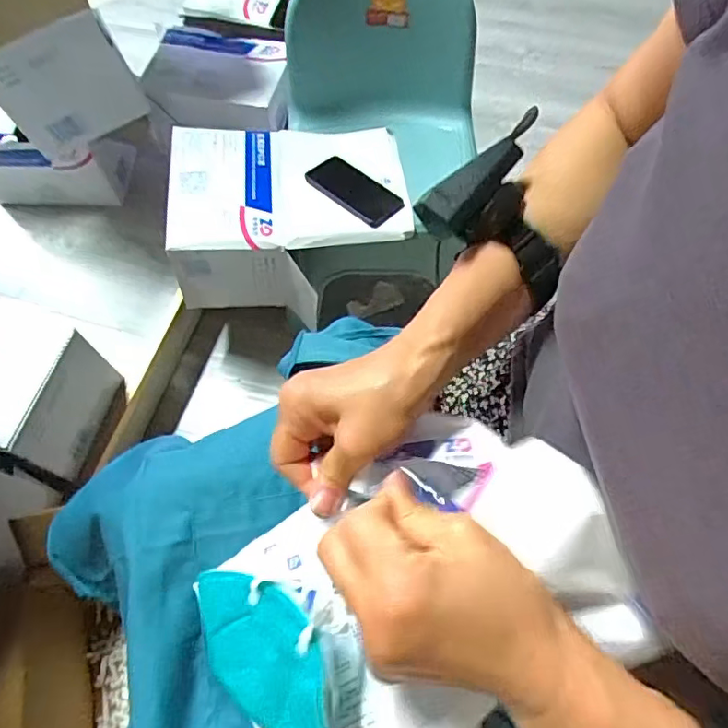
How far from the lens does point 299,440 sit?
340 mm

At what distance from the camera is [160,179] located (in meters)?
1.054

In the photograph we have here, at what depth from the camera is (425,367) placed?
0.323 m

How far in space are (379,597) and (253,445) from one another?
260 mm

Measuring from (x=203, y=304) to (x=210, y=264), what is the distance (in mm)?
131

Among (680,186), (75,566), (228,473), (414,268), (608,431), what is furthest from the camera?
(414,268)

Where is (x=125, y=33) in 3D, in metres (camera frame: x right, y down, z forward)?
(-0.528, -0.732, 1.214)

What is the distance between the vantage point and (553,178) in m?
0.340

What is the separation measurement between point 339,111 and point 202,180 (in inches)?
12.70

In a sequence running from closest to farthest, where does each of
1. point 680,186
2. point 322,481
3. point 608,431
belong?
1. point 680,186
2. point 608,431
3. point 322,481

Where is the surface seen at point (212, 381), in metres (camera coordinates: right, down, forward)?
(-0.292, 0.033, 1.055)

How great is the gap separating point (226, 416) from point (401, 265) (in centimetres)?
42.8

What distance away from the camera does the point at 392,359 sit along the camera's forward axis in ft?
1.101

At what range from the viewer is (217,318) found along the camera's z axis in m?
1.050

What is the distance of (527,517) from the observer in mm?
284

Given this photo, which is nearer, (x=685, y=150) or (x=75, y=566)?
(x=685, y=150)

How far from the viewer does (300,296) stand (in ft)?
3.082

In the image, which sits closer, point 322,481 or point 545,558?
point 545,558

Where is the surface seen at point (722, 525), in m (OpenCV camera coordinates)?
(0.125, 0.056, 0.190)

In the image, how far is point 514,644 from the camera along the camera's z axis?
9.14 inches

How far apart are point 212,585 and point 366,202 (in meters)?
0.624

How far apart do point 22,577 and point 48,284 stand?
495mm
